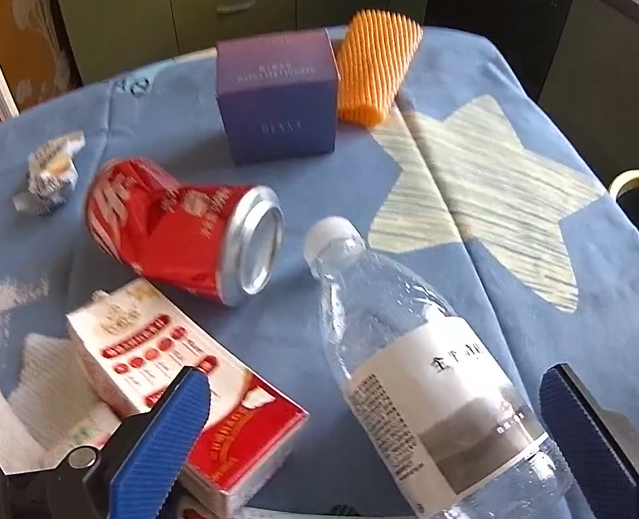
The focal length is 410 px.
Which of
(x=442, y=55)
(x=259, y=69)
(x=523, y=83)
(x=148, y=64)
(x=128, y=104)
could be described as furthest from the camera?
(x=148, y=64)

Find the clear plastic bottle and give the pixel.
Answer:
[426, 373]

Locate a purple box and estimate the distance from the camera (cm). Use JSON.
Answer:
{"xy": [277, 94], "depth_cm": 23.4}

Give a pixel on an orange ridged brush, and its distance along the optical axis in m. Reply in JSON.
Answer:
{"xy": [376, 66], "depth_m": 0.311}

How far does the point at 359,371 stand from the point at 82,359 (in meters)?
0.129

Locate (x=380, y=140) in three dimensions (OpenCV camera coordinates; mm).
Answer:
(46, -92, 302)

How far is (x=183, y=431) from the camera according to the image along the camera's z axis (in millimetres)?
93

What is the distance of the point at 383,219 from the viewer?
256mm

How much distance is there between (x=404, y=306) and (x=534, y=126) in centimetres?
26.9

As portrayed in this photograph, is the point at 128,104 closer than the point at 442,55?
Yes

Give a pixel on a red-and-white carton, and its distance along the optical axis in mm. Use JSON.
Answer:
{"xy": [224, 396], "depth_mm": 156}

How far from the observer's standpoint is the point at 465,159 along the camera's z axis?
292 mm

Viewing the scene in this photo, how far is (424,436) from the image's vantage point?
132mm

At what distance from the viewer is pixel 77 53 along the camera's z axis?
3.791ft

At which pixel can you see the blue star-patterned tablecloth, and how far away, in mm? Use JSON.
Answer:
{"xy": [506, 301], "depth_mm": 218}

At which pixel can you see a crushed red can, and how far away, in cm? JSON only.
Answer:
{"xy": [181, 227], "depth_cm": 18.5}

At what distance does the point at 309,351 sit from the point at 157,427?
12.7cm

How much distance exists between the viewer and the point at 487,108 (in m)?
0.334

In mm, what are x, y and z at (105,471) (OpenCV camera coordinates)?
(-45, 42, 66)

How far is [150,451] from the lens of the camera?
0.254 feet

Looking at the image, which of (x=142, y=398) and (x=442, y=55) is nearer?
(x=142, y=398)

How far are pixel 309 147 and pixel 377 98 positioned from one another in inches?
2.75

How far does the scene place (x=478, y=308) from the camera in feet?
0.711
